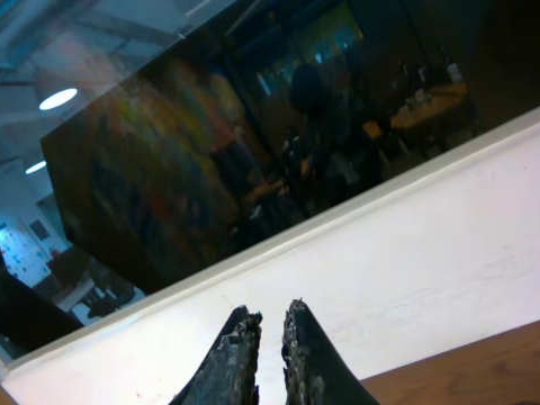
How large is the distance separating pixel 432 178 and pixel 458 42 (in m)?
0.267

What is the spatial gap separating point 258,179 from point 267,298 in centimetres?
25.8

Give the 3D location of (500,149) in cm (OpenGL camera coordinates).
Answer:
(39.7, 9.2, -63.7)

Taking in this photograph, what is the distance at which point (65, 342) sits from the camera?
91.9 centimetres

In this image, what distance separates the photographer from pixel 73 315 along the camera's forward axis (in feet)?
3.134

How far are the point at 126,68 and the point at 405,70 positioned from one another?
22.83 inches

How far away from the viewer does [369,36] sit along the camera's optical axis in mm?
711

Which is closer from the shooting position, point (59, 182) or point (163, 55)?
point (163, 55)

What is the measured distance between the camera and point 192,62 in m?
0.759

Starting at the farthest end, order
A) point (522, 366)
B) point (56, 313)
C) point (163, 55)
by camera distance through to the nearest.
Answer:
point (56, 313) → point (163, 55) → point (522, 366)

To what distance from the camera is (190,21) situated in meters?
0.739

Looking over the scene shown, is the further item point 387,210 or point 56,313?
point 56,313

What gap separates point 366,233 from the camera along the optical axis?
710mm

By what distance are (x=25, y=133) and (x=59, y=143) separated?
8.7 cm

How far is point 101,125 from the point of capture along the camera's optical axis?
2.680ft

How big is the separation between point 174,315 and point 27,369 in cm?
47.8

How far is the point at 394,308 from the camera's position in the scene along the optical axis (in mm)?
752

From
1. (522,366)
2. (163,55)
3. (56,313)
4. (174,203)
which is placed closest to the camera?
(522,366)

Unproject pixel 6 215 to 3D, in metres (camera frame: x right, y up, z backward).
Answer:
(-0.670, -0.033, -0.901)

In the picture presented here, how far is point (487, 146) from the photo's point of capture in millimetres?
639

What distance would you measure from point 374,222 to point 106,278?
0.668 m

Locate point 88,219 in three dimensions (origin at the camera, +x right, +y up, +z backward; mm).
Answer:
(-445, -43, -879)

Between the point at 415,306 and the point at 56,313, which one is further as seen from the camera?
the point at 56,313
